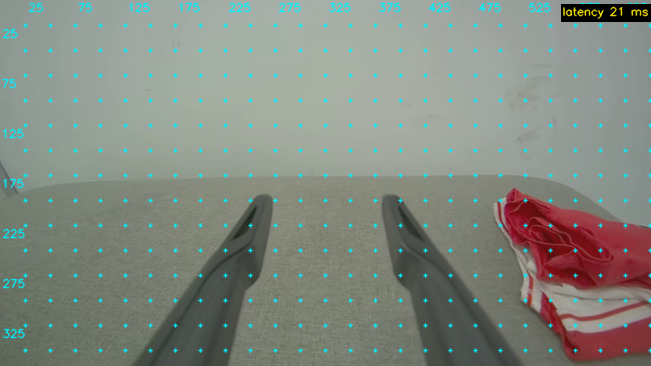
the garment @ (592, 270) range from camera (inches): 8.4
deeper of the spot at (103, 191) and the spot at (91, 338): spot at (103, 191)
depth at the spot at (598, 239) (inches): 8.7
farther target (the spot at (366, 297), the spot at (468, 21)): spot at (468, 21)
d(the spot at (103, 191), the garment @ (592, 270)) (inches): 27.8
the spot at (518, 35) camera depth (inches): 20.1
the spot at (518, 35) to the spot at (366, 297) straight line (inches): 22.2
